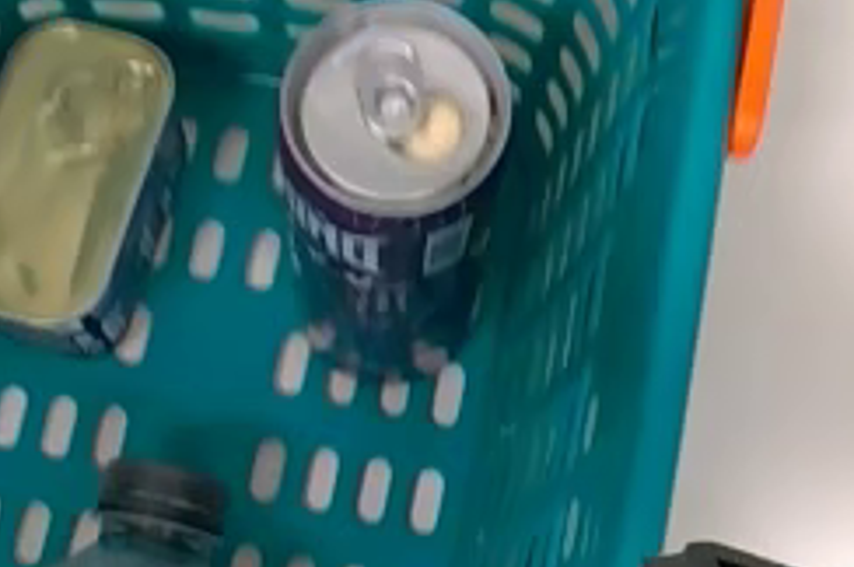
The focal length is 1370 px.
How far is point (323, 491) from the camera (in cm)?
46.4
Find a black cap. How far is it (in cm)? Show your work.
Pixel: (169, 495)
Edge pixels: (107, 480), (226, 507)
Apparent size = √((226 − 107)² + (507 − 480)²) = 122 px
Physical size ≈ 3.7 cm
Distance = focal length × physical size / apparent size = 1370 × 3.7 / 122 = 41.5 cm
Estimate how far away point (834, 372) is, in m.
0.32
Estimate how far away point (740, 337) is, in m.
0.32
